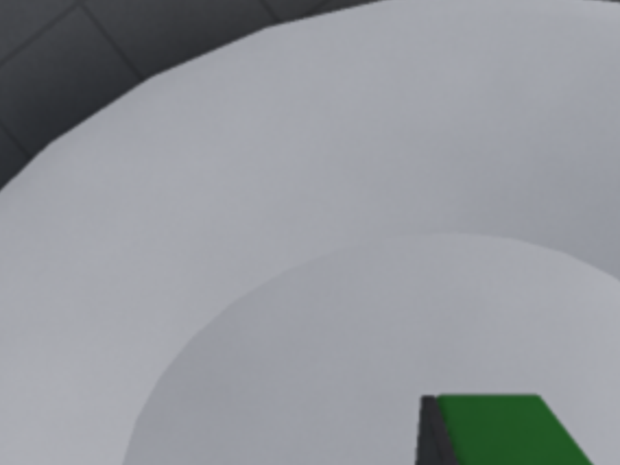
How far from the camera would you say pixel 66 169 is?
14.0cm

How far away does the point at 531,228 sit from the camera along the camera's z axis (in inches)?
6.62

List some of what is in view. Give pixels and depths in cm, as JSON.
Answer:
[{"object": "plate", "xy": [356, 254], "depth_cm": 16.8}]

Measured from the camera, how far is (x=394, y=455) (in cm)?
18.5

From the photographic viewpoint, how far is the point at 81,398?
16.9 centimetres
